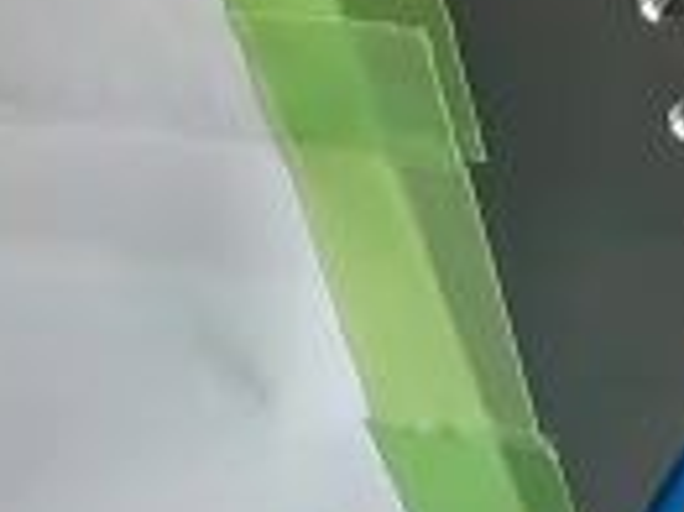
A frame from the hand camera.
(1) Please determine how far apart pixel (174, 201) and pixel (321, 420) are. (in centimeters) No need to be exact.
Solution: Approximately 6 cm.
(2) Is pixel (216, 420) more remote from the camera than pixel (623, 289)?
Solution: Yes
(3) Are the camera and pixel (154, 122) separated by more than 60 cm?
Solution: No
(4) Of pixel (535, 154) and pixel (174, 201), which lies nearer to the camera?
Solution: I'd say pixel (535, 154).
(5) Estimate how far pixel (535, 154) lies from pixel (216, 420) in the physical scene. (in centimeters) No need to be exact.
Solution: It's about 13 cm.
